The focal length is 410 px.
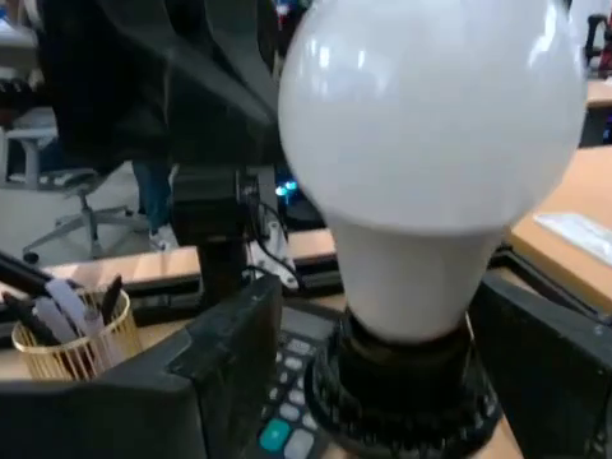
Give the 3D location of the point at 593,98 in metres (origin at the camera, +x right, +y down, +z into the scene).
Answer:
(1.457, -0.662, 1.964)

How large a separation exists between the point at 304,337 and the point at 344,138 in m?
0.340

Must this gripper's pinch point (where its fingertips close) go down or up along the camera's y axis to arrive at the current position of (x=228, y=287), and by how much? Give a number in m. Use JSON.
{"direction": "down", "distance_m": 0.049}

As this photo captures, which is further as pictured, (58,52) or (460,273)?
(58,52)

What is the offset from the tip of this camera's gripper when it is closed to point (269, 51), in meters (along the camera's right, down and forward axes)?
(-0.031, -0.080, 0.037)

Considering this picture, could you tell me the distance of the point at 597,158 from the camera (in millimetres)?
969

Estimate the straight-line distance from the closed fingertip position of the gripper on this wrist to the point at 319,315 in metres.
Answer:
0.303

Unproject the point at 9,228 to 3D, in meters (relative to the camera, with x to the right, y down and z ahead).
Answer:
(-1.758, -0.004, 2.573)

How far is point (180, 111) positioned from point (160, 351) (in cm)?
6.8

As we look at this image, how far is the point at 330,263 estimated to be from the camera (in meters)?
0.543

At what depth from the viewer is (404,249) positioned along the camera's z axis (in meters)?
0.073

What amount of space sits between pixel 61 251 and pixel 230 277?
87.27 inches

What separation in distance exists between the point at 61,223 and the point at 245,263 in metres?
2.381

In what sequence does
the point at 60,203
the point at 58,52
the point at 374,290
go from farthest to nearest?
the point at 60,203
the point at 58,52
the point at 374,290

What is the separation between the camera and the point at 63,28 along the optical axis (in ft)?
0.384

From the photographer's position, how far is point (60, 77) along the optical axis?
4.86 inches

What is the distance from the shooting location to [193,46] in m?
0.117

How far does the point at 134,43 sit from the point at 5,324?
485 mm

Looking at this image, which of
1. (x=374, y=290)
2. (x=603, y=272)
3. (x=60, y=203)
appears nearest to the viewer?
(x=374, y=290)

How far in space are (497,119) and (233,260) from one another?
428 millimetres

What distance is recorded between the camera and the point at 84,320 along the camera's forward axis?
31.7 centimetres

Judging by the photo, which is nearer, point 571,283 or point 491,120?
point 491,120

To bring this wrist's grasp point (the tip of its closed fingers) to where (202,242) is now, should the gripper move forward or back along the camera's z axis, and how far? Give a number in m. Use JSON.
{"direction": "forward", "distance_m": 0.344}

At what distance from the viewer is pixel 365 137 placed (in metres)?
0.067

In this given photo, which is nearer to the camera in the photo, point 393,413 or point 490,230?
point 490,230

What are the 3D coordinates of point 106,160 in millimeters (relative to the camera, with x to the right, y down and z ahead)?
(-64, -23, 138)

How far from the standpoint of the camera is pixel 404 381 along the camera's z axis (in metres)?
0.092
